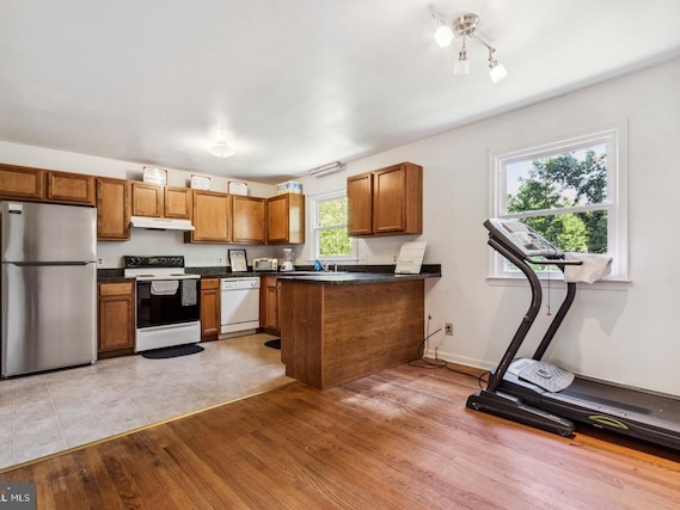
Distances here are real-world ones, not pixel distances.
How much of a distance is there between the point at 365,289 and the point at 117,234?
3.31 m

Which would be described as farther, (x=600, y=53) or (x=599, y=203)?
(x=599, y=203)

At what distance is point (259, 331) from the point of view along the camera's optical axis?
5.39 m

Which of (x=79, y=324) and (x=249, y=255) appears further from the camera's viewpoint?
(x=249, y=255)

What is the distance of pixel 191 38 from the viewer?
2157 millimetres

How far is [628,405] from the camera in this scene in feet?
7.37

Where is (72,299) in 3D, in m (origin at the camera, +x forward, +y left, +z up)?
(3.64, 2.91, -0.48)

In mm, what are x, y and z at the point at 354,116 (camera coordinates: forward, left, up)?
(3353, -138, 1365)

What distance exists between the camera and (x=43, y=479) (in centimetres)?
172

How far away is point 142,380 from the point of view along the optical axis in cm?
321

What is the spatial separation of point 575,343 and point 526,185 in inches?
58.1

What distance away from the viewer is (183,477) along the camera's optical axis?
5.79 ft

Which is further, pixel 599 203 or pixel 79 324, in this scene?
pixel 79 324

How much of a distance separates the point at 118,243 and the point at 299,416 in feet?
12.0

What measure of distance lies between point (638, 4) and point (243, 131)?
326cm

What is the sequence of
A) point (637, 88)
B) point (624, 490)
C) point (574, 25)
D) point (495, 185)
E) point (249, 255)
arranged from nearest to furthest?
1. point (624, 490)
2. point (574, 25)
3. point (637, 88)
4. point (495, 185)
5. point (249, 255)

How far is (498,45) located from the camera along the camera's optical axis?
2278 mm

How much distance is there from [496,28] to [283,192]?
3998mm

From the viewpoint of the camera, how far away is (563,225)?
120 inches

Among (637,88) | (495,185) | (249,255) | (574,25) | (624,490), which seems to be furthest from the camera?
(249,255)

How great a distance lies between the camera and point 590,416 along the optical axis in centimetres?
218

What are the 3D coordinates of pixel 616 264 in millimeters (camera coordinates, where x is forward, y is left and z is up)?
(2709, -2167, -76)

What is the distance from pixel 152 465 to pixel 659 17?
3890 millimetres
